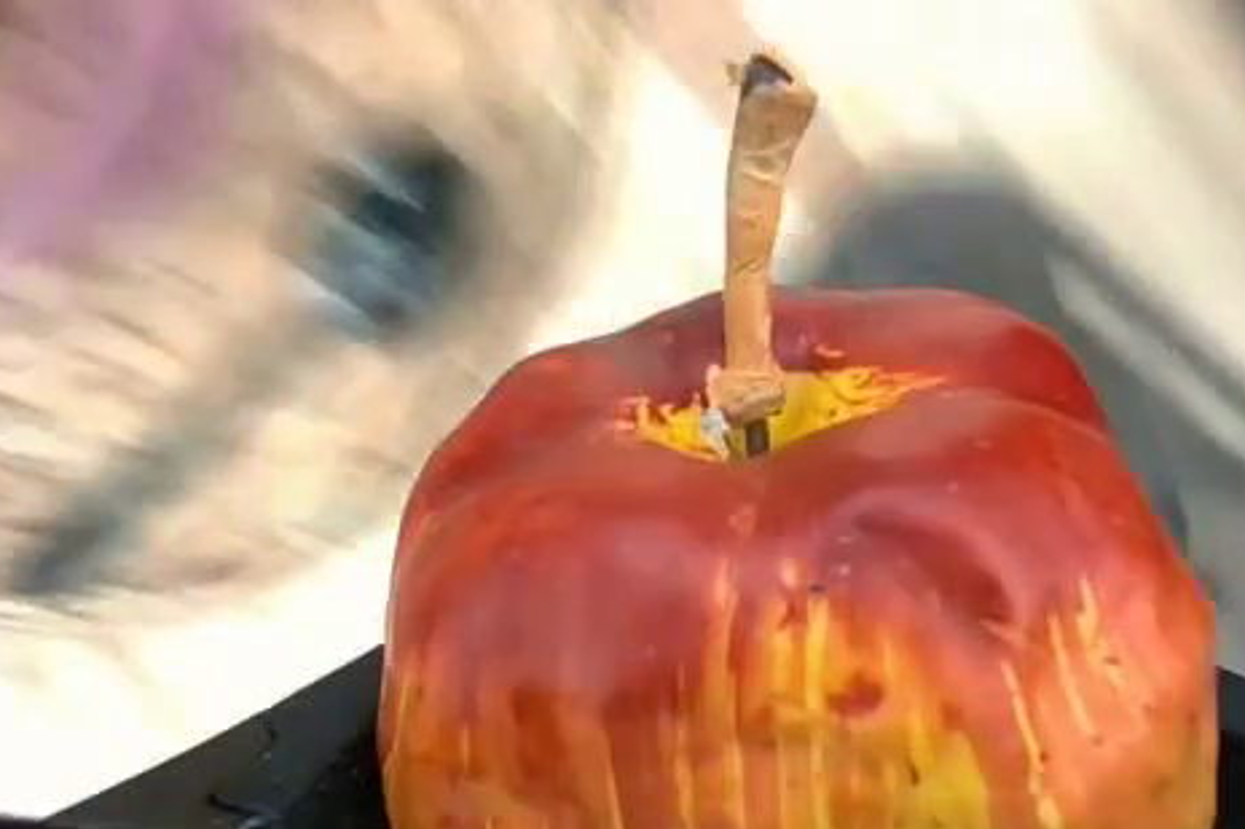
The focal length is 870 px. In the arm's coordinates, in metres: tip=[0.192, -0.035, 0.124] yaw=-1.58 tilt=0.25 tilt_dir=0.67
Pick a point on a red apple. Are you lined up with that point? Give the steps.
Red apple: pixel (795, 658)
Where the gripper would land: (776, 636)
Offset right in the picture ~ 0.004 m
Offset up in the picture ~ 0.015 m, ignoring height (the point only appears below the landing spot because of the viewpoint)
Picture right, in the arm's axes = (cos(yaw), sin(yaw)) = (cos(-1.58), sin(-1.58)) = (-0.009, -1.000)
Picture up, in the arm's axes = (-sin(yaw), cos(yaw)) = (1.000, -0.009)
Move = offset right * picture right + offset up * picture up = 0.004 * (-0.009, -1.000) + 0.015 * (1.000, -0.009) = (0.015, -0.004) m
Target = tip + move = (0.192, -0.035) + (0.015, -0.004) = (0.207, -0.039) m
Length of the move = sqrt(0.015**2 + (-0.004)**2) = 0.016 m
Lined up (within 0.02 m)? 0.016 < 0.02, so yes
